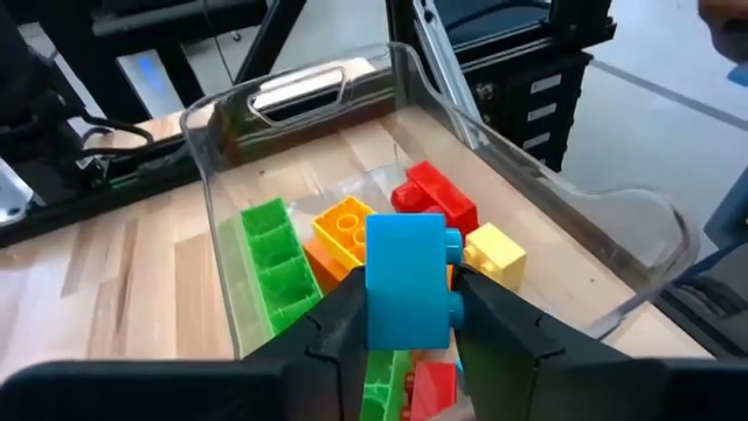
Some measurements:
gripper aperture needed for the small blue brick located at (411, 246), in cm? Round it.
2 cm.
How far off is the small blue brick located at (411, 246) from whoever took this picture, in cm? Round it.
9 cm.
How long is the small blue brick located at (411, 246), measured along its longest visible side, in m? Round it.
0.03 m.
